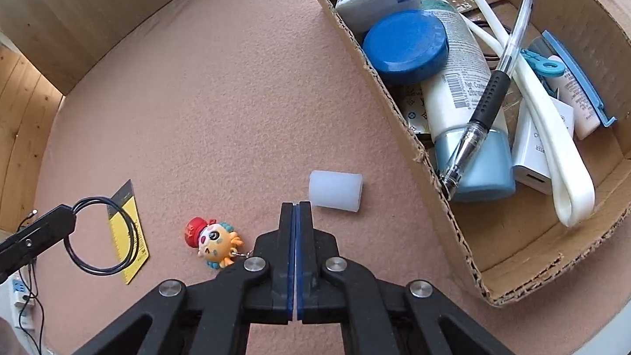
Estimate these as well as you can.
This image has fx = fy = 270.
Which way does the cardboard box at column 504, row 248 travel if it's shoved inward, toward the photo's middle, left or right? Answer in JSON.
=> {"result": "left"}
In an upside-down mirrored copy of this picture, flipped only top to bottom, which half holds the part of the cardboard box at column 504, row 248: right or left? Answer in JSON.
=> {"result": "right"}
